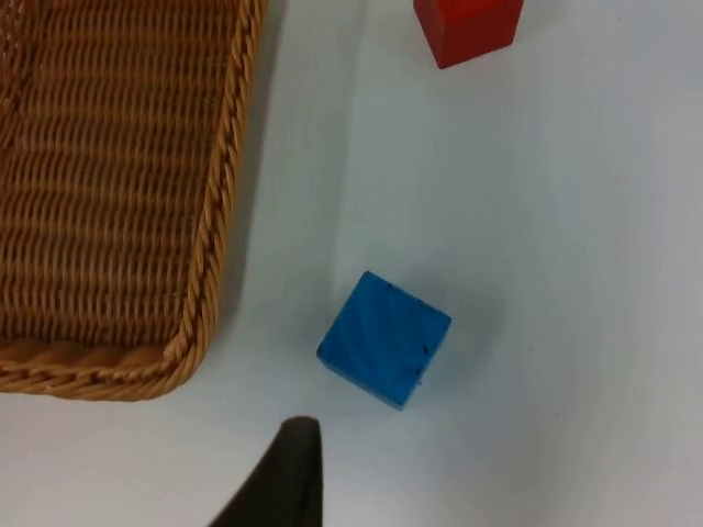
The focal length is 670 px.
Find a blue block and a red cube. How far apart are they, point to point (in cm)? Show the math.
Blue block: pixel (381, 343), depth ≈ 32.4 cm
Red cube: pixel (465, 30), depth ≈ 38.2 cm
Gap across the image ≈ 18.0 cm
Depth gap = 38.2 - 32.4 = 5.8 cm
Total distance = √(gap across the image² + depth gap²) = √(18.0² + 5.8²) = 18.9 cm
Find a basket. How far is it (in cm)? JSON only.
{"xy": [125, 92], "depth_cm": 40.8}
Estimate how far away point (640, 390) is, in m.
0.357
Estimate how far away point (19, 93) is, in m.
0.413
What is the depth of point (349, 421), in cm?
36.3
